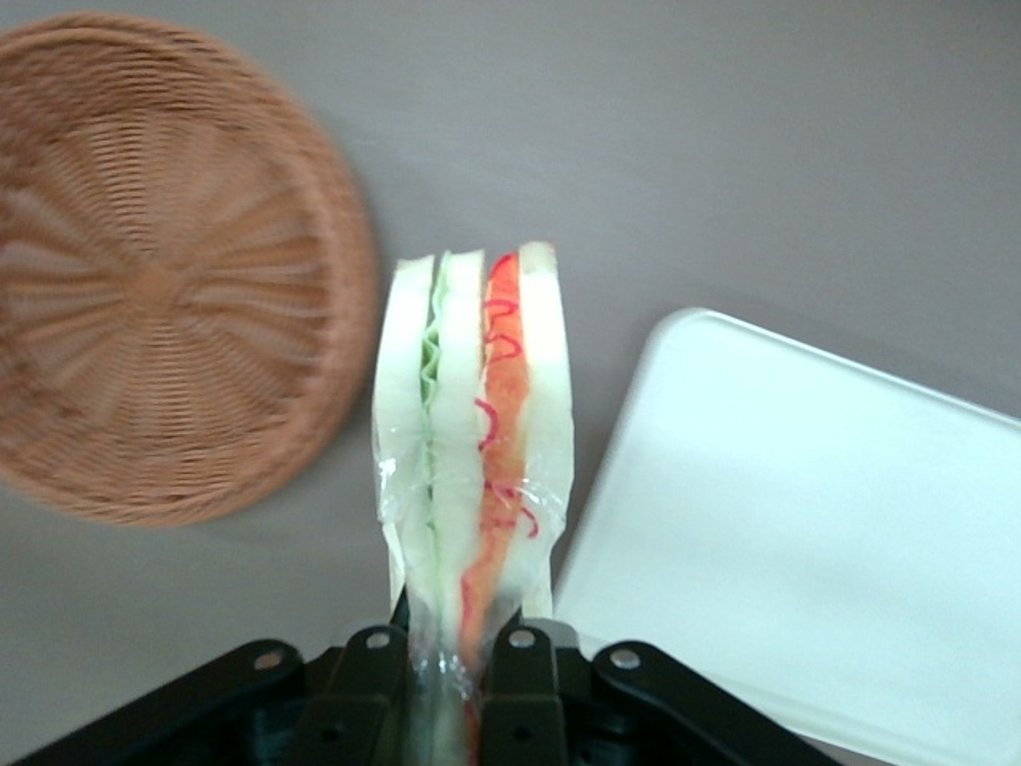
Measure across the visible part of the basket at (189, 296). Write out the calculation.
Actual span: about 28.3 cm
Opposite edges: (189, 31), (189, 522)
Span in the image = 522 - 31 = 491 px
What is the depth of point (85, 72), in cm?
35.6
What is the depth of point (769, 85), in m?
0.40
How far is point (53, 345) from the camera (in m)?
0.41
